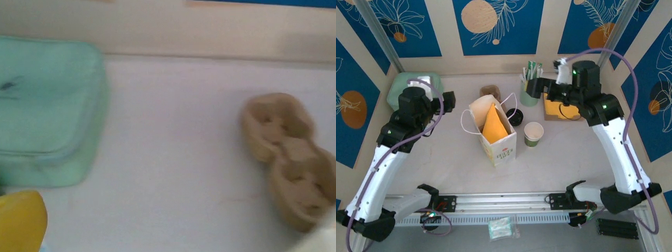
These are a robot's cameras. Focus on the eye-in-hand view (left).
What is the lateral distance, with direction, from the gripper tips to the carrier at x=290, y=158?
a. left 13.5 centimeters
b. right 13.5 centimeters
b
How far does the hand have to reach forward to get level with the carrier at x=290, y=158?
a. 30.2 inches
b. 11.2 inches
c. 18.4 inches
b
